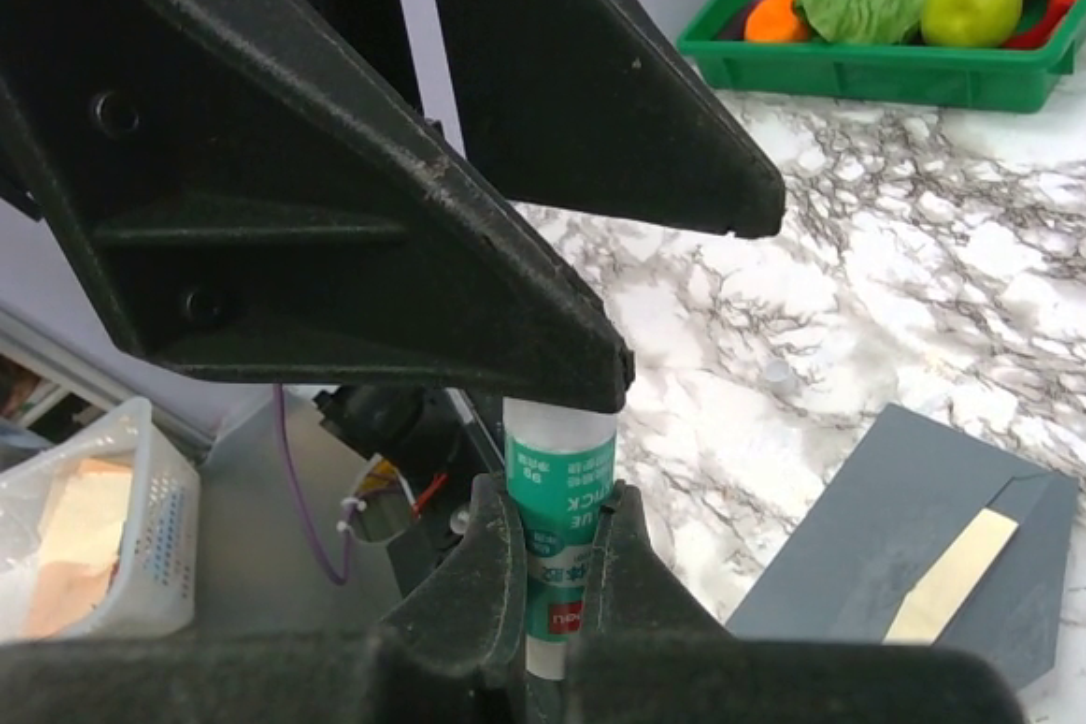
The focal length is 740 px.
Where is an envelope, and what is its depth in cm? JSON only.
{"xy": [920, 481], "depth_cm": 46.6}
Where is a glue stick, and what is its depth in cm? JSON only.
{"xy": [557, 446], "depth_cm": 11.6}
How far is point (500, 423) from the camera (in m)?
0.658
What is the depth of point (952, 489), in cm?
45.4
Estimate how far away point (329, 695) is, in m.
0.034
